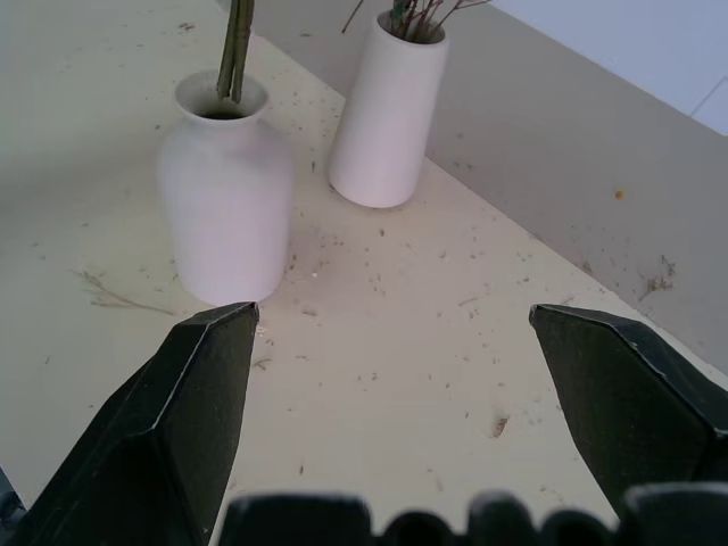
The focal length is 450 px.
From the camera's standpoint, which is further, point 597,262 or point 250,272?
point 597,262

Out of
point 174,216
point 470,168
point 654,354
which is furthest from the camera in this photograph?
point 470,168

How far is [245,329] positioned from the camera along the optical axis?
9.6 cm

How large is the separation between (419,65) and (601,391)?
10.81 inches

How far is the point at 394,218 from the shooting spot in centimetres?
40.4

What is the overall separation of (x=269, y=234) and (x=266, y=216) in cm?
1.8

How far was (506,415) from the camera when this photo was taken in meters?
0.312

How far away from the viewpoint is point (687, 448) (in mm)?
61

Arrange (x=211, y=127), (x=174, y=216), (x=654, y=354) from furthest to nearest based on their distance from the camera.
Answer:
(x=174, y=216) → (x=211, y=127) → (x=654, y=354)

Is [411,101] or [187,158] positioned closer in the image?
[187,158]

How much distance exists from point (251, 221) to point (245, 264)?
0.039 meters

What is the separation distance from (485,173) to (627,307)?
18.9 cm

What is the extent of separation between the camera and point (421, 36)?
12.65 inches

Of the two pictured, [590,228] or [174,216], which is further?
[590,228]

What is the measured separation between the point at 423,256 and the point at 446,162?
0.139 m

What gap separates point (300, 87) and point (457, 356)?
34.1 centimetres

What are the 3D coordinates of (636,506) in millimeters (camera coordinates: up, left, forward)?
(-25, -30, 48)

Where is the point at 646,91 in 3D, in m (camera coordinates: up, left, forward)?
(0.255, -0.409, 0.630)

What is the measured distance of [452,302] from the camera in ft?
1.190

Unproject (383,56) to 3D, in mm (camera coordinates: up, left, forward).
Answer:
(143, -17, 297)

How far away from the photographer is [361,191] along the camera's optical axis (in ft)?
1.243

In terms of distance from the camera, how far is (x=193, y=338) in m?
0.074

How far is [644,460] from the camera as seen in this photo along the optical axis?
0.068m
